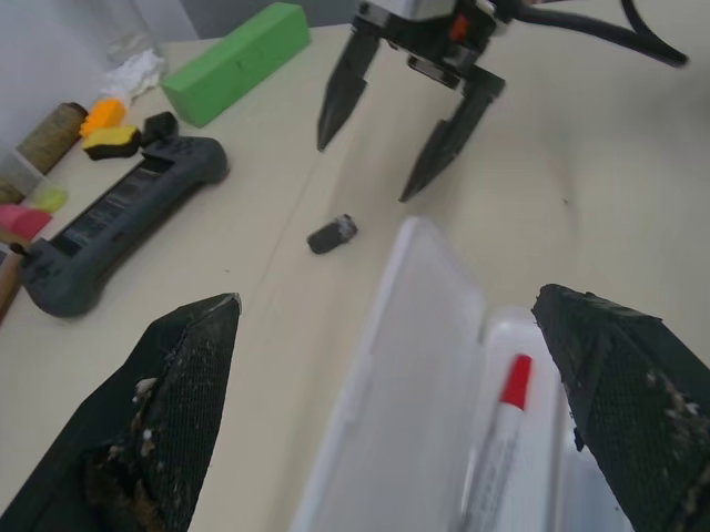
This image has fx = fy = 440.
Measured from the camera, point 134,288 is 38.1 cm away.
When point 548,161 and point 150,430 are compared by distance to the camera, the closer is point 150,430.
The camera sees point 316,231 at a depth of 35.9 cm.
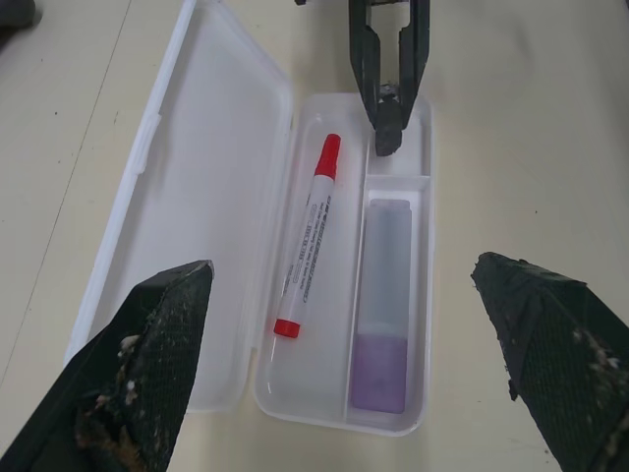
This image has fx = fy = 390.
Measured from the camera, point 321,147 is 24.9 cm away.
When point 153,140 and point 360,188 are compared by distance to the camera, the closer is point 153,140.
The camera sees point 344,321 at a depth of 21.1 cm.
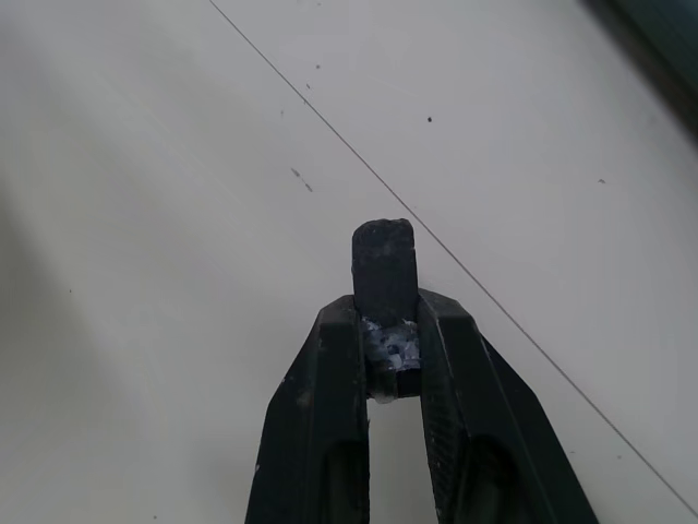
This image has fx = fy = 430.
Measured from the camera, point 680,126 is 18.3 cm away.
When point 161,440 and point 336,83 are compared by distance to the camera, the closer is point 161,440.
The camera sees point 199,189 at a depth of 15.0 cm.
